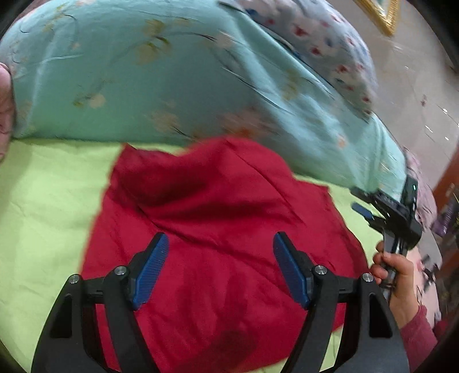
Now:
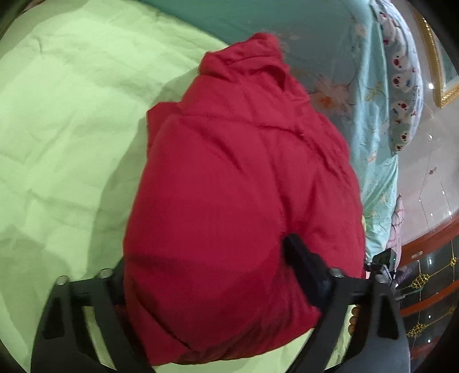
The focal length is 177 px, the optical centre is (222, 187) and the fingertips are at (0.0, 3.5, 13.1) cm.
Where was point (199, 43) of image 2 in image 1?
[112, 158]
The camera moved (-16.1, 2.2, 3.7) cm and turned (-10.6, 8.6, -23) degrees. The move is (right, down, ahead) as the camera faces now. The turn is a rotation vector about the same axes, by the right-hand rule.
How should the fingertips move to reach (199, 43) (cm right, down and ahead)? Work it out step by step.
In image 1: (112, 158)
Lens distortion: too large to triangulate
Depth by eye ≈ 18.8 cm
Right of the camera ≈ -3.2 cm
Down from the camera ≈ -20.5 cm
From the fingertips = (right, down, depth) − fingertips = (-3.2, -20.5, 18.8) − (0.0, 3.5, 13.1) = (-3.2, -24.0, 5.7) cm
Between the fingers? no
